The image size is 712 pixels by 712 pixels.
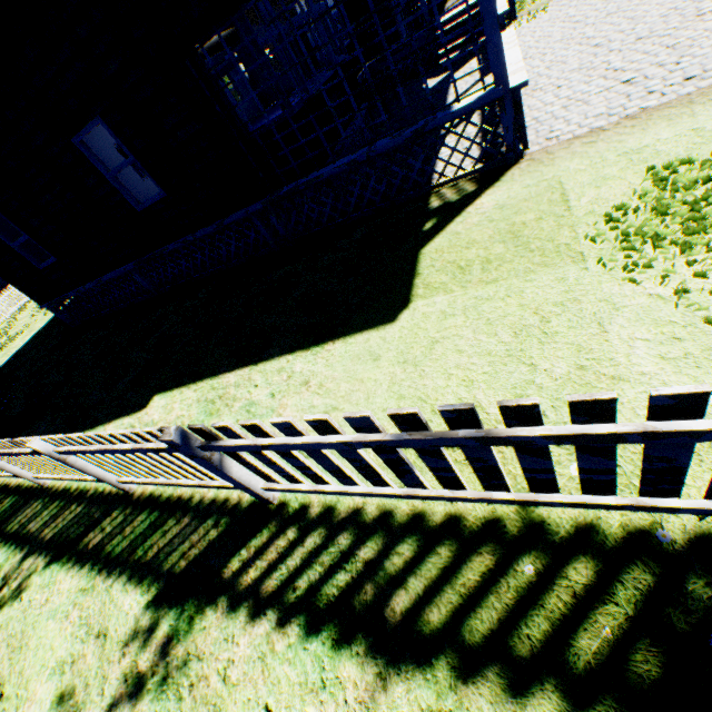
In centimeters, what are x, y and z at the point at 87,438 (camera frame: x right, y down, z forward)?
(-264, 81, 349)

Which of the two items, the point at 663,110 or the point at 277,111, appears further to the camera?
the point at 277,111

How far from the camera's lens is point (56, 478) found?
539cm

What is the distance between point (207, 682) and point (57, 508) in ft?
13.8

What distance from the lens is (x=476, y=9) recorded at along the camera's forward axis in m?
11.0

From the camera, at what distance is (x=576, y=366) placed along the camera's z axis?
2.95 m

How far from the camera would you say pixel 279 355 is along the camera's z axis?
517 cm

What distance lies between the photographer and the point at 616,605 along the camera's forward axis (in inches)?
76.8

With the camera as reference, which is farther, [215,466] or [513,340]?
[513,340]

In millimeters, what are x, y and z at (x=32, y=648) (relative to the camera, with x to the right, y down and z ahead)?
(-3383, 3057, 3727)

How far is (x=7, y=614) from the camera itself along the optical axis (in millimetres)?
4258

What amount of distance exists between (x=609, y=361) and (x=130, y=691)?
474 cm

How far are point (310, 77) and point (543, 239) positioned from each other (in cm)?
845

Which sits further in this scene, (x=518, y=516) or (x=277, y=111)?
(x=277, y=111)

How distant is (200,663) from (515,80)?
775cm

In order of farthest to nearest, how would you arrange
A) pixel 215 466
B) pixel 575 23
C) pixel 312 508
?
pixel 575 23 > pixel 312 508 > pixel 215 466

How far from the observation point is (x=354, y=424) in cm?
204

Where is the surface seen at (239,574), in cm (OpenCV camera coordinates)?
(-103, 194, 315)

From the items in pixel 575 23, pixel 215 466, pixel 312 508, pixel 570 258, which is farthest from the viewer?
pixel 575 23

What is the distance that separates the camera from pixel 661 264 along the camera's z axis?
10.5 ft

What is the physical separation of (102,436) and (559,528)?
3815 millimetres

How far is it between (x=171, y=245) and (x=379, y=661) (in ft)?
29.2

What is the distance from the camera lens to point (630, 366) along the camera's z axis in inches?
108
